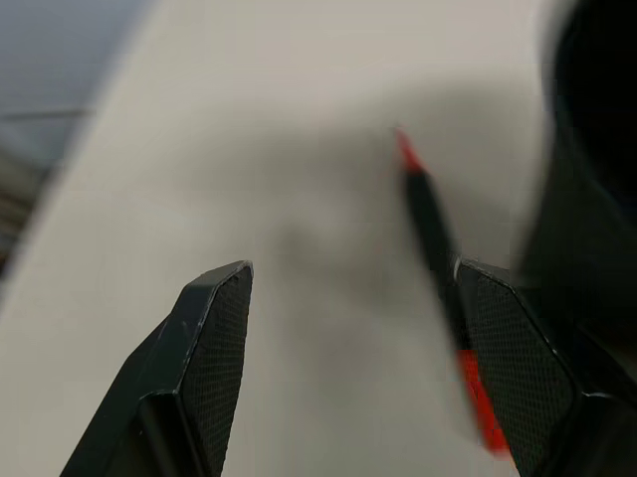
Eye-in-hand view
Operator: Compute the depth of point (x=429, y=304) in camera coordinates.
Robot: Its depth is about 15.5 cm.
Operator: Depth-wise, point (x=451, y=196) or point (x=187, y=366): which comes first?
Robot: Closer: point (x=187, y=366)
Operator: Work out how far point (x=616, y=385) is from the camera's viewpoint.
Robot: I'd say 5.7 cm.
